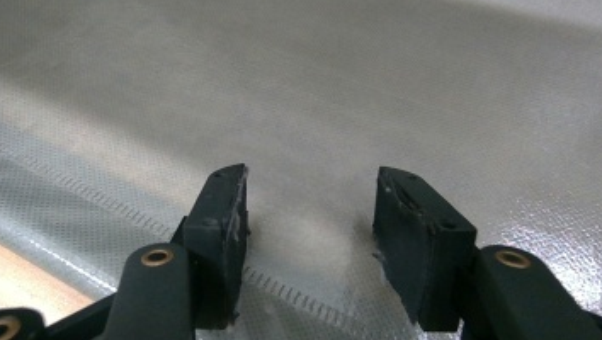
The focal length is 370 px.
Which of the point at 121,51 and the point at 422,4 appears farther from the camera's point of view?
the point at 422,4

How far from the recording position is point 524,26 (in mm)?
177

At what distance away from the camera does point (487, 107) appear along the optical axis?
0.150 meters

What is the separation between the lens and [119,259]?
95mm

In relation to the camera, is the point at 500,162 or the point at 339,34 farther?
the point at 339,34

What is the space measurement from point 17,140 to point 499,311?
15.4 cm

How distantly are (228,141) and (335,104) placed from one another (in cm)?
4.1

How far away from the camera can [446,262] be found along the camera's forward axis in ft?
0.226

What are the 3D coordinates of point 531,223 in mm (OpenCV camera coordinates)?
(69, 16, 115)

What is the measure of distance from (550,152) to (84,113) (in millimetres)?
174

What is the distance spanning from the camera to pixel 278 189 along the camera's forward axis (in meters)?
0.105

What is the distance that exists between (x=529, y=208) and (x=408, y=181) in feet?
0.200

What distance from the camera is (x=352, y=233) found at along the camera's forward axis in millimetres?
98

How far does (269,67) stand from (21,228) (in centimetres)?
10.7

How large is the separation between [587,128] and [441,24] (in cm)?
7.4

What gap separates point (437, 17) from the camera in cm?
17.9

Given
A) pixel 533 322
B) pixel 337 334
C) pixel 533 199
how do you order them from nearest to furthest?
pixel 533 322 < pixel 337 334 < pixel 533 199

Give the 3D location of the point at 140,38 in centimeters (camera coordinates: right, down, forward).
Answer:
(-7.2, -5.9, 16.1)

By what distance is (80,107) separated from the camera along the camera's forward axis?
138mm

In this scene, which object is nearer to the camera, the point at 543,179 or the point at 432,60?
the point at 543,179

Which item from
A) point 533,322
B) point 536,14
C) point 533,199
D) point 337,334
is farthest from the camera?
point 536,14

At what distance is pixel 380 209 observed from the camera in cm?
9.4

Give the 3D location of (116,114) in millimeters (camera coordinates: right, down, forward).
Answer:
(-71, -21, 137)
